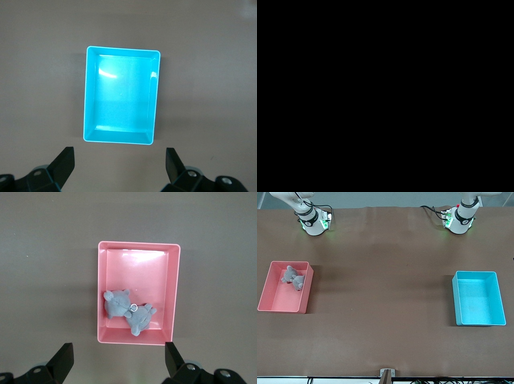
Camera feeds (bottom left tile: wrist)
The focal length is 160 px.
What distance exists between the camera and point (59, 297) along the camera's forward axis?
22.81 inches

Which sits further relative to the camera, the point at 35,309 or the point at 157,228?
the point at 35,309

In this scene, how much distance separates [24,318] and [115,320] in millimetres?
355

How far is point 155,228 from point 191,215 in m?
0.130

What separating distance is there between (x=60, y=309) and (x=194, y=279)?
0.510 metres

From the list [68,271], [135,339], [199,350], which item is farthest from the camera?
[199,350]

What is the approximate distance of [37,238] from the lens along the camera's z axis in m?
0.547

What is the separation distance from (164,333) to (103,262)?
33.4 cm

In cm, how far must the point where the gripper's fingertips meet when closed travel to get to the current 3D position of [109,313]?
37.1

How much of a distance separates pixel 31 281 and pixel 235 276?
29.46 inches

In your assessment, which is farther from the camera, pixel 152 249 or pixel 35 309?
pixel 35 309

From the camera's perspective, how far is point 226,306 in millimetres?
577

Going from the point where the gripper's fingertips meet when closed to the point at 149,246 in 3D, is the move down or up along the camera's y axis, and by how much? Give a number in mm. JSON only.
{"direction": "up", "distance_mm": 193}

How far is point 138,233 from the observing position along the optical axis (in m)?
0.540

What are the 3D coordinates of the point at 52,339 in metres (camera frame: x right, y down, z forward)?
(-0.303, 0.202, 0.607)

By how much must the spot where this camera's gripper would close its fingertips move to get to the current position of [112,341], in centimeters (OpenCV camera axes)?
(-4.3, 11.2, 34.4)

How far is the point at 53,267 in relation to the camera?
22.14 inches

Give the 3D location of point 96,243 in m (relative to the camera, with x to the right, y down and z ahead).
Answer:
(-0.117, -0.160, 0.547)

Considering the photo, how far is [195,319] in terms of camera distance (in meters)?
0.587

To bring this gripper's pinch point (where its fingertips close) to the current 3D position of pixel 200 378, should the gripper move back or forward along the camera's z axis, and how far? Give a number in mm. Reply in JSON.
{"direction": "back", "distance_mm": 68}

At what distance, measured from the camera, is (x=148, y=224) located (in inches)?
21.06

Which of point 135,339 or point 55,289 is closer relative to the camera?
point 135,339

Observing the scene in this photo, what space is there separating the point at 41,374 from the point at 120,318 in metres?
0.495

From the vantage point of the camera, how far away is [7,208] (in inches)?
20.93

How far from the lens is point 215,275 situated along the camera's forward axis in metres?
0.559

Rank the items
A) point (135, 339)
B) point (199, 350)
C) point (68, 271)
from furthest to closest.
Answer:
1. point (199, 350)
2. point (68, 271)
3. point (135, 339)

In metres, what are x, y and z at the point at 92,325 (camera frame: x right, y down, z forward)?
(-0.143, 0.143, 0.595)
